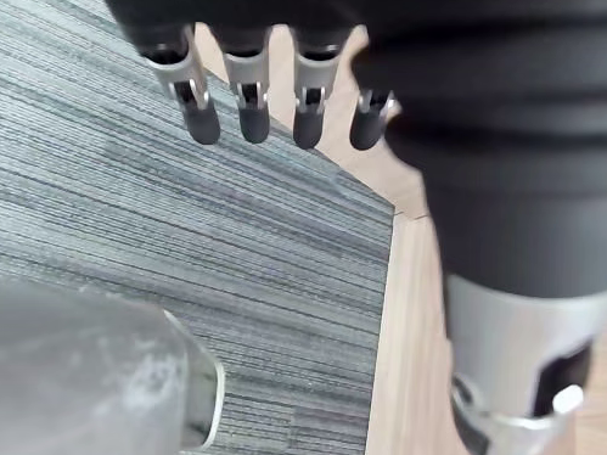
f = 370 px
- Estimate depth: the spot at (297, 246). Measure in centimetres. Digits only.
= 52.3
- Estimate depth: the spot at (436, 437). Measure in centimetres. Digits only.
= 49.6
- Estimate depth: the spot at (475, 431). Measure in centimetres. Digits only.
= 5.9
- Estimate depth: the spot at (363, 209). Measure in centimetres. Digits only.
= 59.5
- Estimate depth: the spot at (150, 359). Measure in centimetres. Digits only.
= 6.4
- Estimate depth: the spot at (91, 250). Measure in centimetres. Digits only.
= 39.7
